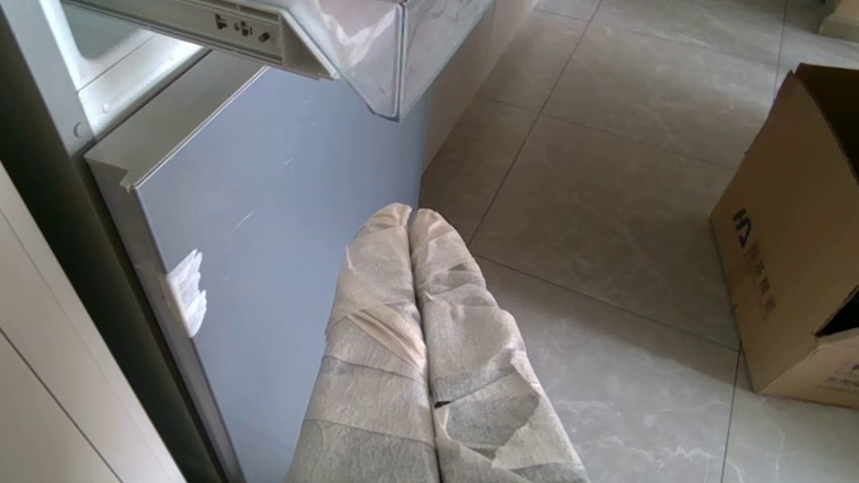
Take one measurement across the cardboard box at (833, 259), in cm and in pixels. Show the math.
Physical size ≈ 66.4 cm
Edges: (833, 68), (833, 404)
Size in pixels = 404 - 68 = 336 px
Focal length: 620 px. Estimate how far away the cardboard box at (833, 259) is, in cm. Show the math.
Distance from the camera = focal length * physical size / size in pixels = 620 * 66.4 / 336 = 122.5 cm
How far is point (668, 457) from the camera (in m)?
1.132
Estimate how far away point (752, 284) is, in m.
1.267
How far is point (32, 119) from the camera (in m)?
0.429
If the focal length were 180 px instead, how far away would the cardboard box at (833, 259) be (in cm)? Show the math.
Distance from the camera = focal length * physical size / size in pixels = 180 * 66.4 / 336 = 35.6 cm
